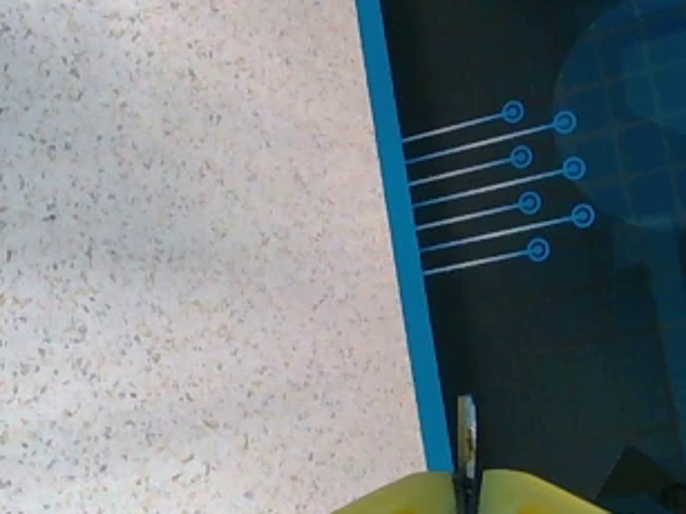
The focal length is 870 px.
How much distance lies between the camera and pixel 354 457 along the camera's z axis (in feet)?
1.758

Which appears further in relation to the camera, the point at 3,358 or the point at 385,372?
the point at 385,372

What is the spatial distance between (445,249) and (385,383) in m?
0.148

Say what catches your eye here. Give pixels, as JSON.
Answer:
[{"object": "key", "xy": [468, 441]}]

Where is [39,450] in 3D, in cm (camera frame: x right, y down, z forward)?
(-11.1, 7.1, 34.3)

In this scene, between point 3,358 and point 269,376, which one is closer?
point 3,358

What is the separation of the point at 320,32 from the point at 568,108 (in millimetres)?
198

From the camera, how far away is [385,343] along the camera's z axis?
1.968 feet

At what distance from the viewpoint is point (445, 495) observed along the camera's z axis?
0.085 metres

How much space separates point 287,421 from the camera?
483 mm

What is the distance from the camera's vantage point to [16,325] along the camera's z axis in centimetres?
34.4

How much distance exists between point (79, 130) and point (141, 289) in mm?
75

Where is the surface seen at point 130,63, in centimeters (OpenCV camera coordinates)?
(-10.0, -9.3, 42.7)

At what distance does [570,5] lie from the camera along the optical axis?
65.1cm

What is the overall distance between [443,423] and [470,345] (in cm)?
6.3

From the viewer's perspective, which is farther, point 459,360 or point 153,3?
point 459,360

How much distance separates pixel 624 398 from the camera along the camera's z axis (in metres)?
0.619

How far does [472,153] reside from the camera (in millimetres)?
686
